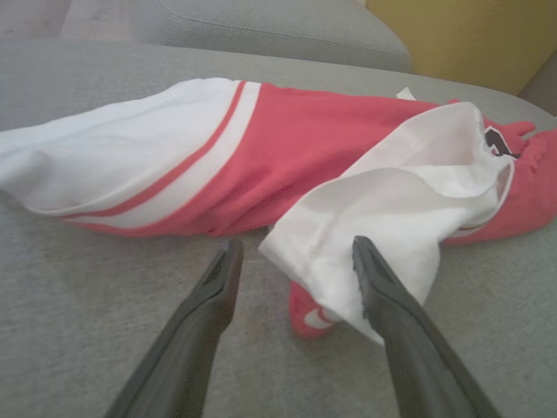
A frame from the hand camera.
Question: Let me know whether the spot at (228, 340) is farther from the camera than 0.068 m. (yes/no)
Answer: Yes

